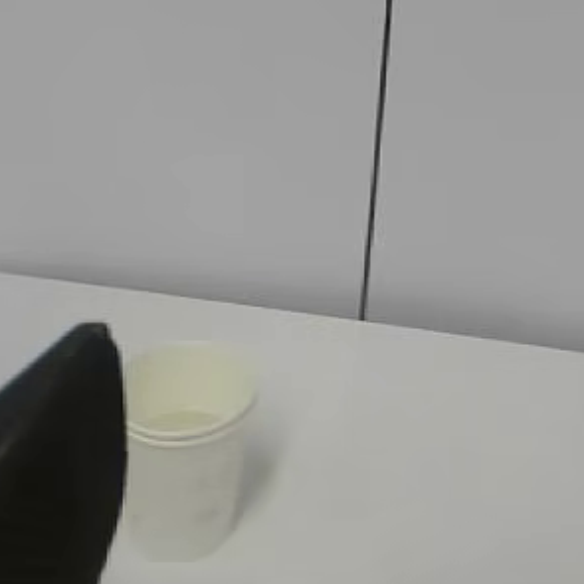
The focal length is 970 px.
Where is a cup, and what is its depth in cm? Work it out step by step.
Position in the image: (187, 390)
Endpoints: (190, 343), (190, 559)
Span in pixels = 559 - 343 = 216 px
Actual span ≈ 10.5 cm
Depth = focal length · actual span / span in pixels = 970 · 10.5 / 216 = 47.2 cm
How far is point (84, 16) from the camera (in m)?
0.659
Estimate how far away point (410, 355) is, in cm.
66.5
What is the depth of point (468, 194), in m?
0.672
